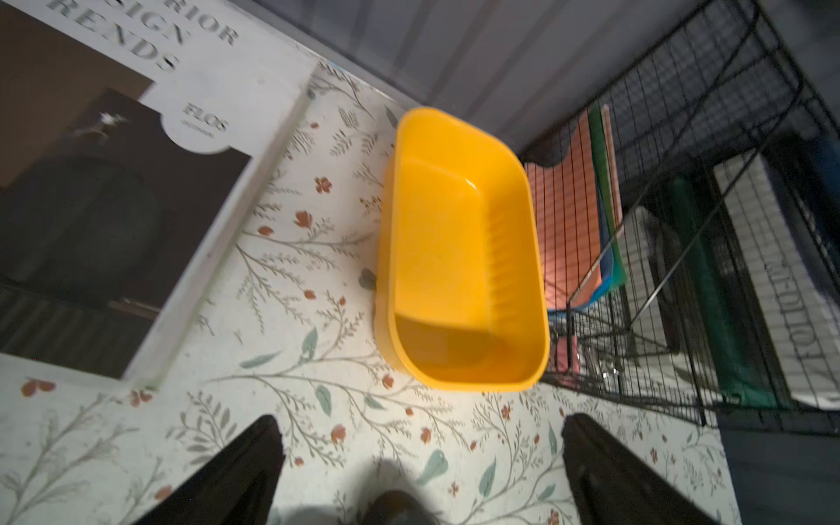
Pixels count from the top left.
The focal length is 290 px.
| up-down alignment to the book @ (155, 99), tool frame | 0.090 meters up. |
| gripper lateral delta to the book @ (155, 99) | 0.175 meters left. |
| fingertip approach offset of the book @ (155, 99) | 0.157 meters. |
